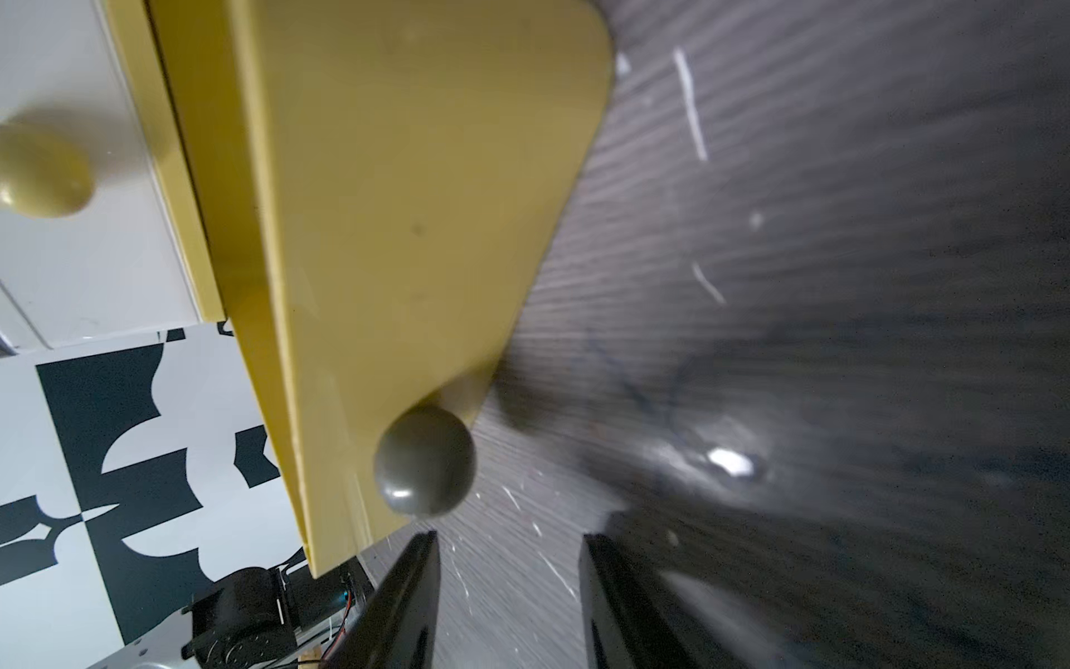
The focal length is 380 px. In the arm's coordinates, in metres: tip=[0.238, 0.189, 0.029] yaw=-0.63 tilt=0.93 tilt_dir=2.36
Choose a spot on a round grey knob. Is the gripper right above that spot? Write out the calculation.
Round grey knob: at (425, 456)
Spot straight below the gripper: (571, 516)
Gap right in the picture ≈ -0.021 m
Gap up in the picture ≈ 0.020 m
Picture right, in the arm's axes = (cos(yaw), sin(yaw)) = (cos(-0.63), sin(-0.63)) = (0.808, -0.589)
Picture up, in the arm's axes = (-sin(yaw), cos(yaw)) = (0.589, 0.808)
Move = gap right × picture right + gap up × picture up = -0.021 × (0.808, -0.589) + 0.020 × (0.589, 0.808) = (-0.005, 0.029) m
New position = tip + move = (0.238, 0.189) + (-0.005, 0.029) = (0.233, 0.218) m
Length of the move = √((-0.005)² + 0.029²) = 0.029 m
Lined up (within 0.02 m)? 0.029 ≥ 0.02, so no
